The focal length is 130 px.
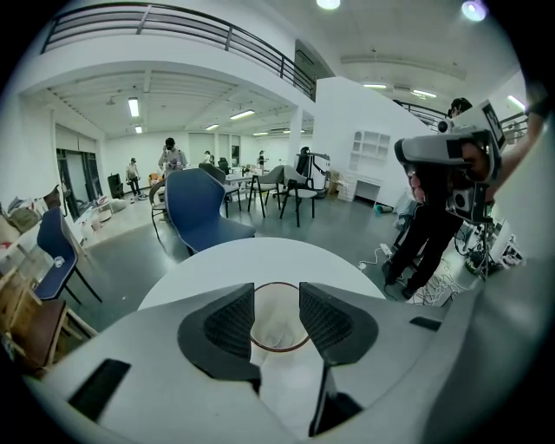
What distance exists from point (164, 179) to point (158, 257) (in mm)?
1081

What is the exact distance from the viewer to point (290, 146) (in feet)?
12.827

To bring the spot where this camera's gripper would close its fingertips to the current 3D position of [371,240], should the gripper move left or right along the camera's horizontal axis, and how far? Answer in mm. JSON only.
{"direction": "right", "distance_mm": 1468}

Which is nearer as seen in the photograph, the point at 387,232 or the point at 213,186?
the point at 213,186

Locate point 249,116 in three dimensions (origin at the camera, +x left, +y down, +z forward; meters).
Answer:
(1.269, -4.452, 4.754)

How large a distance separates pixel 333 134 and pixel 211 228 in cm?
465.2

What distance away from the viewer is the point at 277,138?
5830 mm

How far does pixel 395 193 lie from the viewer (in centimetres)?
302.1

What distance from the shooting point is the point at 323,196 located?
373.2cm

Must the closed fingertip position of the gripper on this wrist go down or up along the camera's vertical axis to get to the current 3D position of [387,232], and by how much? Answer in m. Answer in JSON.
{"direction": "down", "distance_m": 0.202}

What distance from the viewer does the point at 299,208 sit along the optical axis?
9.249 ft

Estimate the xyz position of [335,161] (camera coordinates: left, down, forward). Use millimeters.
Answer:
(-1881, -1920, 3963)

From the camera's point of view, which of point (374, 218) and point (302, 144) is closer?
point (374, 218)

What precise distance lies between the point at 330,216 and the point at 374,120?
11.244ft

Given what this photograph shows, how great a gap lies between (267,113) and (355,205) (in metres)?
4.717

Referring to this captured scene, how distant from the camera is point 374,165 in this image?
10.581 feet

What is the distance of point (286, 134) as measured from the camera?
542.2 centimetres

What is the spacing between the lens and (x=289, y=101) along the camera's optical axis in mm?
2919

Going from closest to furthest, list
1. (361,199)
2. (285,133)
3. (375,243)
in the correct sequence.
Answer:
(375,243) → (361,199) → (285,133)

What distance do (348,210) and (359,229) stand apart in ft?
2.993

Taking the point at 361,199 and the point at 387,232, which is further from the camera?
the point at 361,199

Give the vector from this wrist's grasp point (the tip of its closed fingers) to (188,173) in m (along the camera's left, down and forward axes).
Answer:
(0.658, -0.388, 0.700)

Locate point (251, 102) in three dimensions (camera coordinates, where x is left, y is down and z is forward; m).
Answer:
(0.921, -3.899, 3.475)

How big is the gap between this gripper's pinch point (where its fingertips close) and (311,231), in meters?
1.990

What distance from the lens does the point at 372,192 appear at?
11.404 ft

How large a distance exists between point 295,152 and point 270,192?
159.7 cm

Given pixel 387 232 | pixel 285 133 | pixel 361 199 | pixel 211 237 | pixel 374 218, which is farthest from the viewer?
pixel 285 133
